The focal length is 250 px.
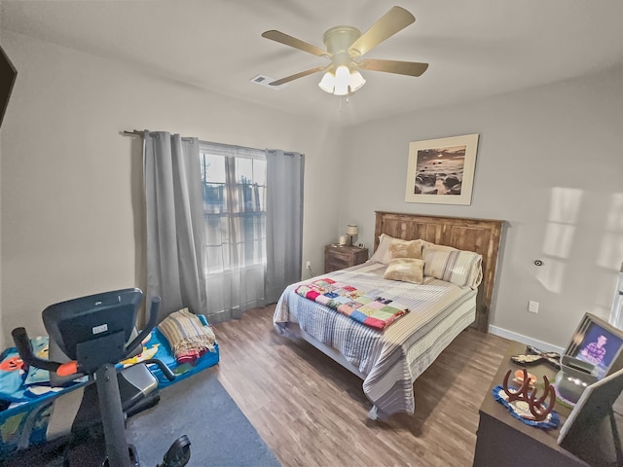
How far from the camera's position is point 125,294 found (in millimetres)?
1075

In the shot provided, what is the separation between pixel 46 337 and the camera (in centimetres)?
207

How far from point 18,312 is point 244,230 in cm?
197

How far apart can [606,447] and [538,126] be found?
2.71 meters

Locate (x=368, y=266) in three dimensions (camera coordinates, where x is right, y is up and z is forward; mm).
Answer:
(732, -419, 3258)

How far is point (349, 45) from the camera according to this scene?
1661 millimetres

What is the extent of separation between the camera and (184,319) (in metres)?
2.43

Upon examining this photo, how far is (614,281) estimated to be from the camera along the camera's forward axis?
7.08ft

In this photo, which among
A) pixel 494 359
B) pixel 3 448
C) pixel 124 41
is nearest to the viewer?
pixel 3 448

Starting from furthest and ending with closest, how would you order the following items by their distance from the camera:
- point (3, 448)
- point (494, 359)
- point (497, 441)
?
point (494, 359), point (3, 448), point (497, 441)

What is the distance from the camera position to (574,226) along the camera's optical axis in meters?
2.32

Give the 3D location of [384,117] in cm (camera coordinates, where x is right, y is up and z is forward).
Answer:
(102, 163, 355)

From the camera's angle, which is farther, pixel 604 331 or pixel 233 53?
pixel 233 53

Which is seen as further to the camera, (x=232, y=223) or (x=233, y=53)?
(x=232, y=223)

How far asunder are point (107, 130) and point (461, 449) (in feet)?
11.4

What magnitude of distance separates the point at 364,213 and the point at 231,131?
2204mm

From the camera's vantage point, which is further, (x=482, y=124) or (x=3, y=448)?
(x=482, y=124)

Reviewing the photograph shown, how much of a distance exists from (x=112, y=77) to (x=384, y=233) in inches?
134

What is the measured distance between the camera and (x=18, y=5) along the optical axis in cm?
150

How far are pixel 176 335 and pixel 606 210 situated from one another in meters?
3.89

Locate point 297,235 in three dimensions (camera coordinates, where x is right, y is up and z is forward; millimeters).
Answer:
(-199, -34, 3578)

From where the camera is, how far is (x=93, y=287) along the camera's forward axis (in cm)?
224

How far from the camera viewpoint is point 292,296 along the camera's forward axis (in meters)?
2.45
